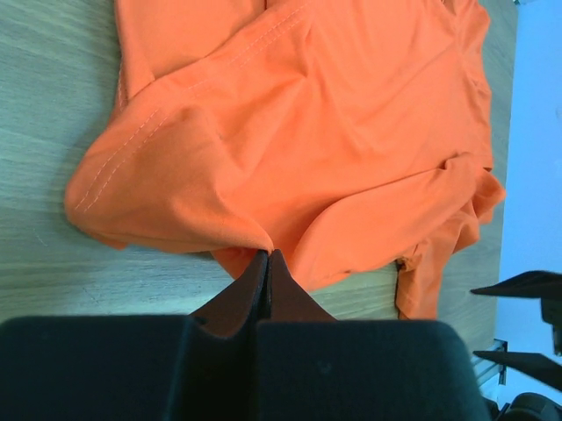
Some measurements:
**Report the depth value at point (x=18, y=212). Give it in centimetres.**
15.0 cm.

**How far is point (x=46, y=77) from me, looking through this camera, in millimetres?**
155 mm.

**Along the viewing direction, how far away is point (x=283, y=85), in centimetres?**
24.3 cm.

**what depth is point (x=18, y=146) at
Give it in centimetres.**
14.9 cm.

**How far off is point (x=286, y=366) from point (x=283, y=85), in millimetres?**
237 mm.

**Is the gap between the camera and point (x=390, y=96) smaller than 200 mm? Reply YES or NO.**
NO.

